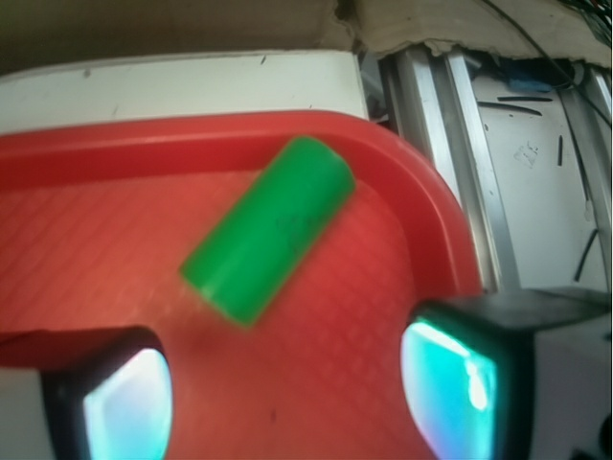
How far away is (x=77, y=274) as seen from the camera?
0.117 meters

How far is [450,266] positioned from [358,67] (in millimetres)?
114

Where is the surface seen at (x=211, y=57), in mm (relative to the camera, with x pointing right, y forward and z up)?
(-42, 161, 92)

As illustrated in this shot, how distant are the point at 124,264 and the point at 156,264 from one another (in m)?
0.012

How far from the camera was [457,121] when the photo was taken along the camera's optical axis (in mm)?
143

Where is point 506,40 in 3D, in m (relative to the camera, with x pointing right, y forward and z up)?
(0.115, 0.155, 0.103)

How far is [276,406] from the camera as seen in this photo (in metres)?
0.115

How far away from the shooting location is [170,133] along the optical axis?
0.119 m

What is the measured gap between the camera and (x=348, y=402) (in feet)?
0.388

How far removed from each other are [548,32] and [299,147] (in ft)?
0.573

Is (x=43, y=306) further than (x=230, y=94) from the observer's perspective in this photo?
No

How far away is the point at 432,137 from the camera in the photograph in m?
0.139

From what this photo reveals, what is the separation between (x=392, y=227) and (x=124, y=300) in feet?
0.366

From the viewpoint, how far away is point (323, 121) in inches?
4.89

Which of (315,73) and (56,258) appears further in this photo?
(315,73)

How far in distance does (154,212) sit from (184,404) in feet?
0.241

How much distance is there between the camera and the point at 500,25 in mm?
156

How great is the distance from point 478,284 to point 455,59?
4.32 inches

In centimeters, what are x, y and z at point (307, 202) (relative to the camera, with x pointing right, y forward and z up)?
(0.6, 11.6, 1.2)

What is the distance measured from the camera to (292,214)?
114 millimetres

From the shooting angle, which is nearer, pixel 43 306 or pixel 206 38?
pixel 43 306
